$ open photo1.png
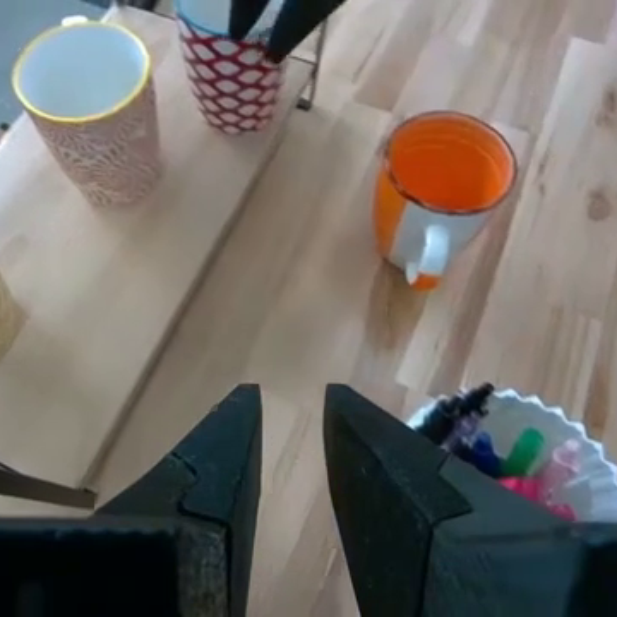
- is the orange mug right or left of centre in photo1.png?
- Right
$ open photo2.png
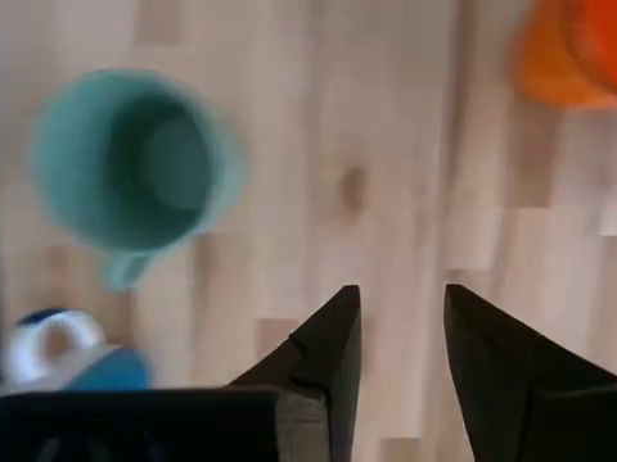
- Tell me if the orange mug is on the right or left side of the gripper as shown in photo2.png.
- Right
